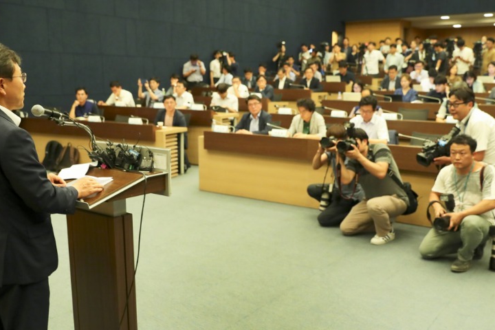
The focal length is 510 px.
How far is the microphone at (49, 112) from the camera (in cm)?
184.3
